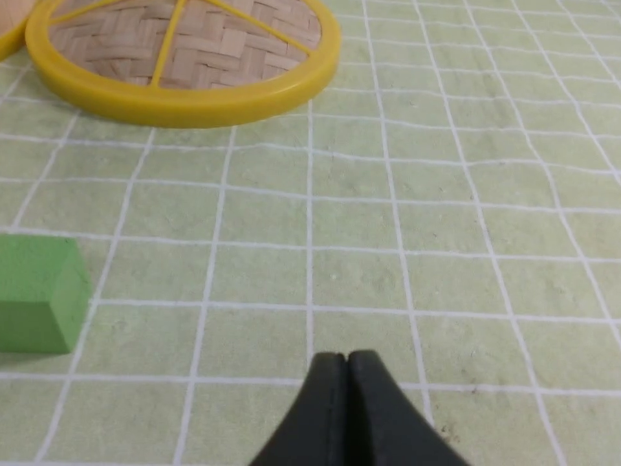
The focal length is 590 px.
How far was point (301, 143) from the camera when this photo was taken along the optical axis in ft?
1.223

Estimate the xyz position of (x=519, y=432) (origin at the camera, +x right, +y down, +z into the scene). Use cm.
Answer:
(8.5, 8.1, 23.6)

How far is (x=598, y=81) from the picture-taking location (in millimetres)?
469

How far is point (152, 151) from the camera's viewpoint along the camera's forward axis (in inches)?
13.94

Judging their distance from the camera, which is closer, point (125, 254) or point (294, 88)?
point (125, 254)

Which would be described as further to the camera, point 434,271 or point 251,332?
point 434,271

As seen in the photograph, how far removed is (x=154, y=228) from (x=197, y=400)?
0.105 metres

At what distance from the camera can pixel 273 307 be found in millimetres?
275

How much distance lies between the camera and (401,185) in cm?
35.1

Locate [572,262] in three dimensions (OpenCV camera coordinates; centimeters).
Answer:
(14.0, 1.6, 31.2)

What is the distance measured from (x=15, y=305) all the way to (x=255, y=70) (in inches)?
9.03

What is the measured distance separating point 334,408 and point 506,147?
336mm

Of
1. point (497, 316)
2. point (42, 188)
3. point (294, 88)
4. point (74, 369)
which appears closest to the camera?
point (74, 369)

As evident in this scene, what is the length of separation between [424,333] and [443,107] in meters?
0.210

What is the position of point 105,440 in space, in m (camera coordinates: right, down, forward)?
(-0.077, 0.078, 0.223)

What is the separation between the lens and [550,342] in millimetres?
271

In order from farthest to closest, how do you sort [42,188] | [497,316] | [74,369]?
[42,188] → [497,316] → [74,369]

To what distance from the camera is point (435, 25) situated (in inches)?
20.55

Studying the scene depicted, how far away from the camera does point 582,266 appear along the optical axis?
1.018 feet

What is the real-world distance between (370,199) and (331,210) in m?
0.026

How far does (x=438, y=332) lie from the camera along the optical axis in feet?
0.888

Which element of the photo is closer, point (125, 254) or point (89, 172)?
point (125, 254)

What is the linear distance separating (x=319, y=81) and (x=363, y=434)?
1.162ft
